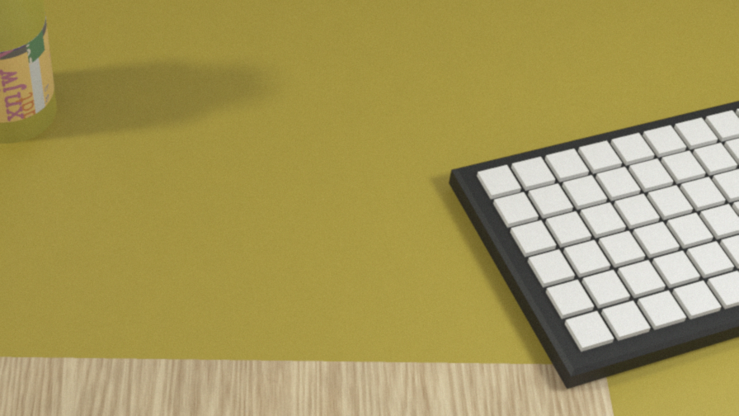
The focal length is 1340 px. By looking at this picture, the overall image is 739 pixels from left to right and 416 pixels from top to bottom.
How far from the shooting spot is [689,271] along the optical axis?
631mm

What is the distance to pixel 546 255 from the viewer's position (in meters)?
0.630

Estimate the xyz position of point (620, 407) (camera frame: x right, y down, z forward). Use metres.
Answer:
(0.112, 0.089, 0.598)

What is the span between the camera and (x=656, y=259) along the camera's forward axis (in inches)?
24.96

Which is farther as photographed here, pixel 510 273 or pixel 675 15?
pixel 675 15

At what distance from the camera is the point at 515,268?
62.7cm

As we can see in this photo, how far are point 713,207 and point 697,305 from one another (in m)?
0.067

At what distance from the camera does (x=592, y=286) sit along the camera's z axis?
62.0cm

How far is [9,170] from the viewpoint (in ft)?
2.160

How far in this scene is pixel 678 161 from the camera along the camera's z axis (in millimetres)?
679

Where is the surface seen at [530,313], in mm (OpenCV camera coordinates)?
(74, 48, 617)

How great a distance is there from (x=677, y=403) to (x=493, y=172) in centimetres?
14.3

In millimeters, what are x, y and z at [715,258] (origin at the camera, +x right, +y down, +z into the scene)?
(164, 24, 638)

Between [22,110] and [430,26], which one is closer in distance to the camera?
[22,110]

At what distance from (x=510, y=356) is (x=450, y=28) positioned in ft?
0.735

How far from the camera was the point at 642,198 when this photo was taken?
2.163 ft

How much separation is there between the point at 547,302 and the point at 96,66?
0.273 m

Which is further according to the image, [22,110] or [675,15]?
[675,15]

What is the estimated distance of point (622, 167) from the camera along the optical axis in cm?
67.7

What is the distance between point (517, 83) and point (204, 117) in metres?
0.171

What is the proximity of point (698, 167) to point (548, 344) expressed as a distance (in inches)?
5.43
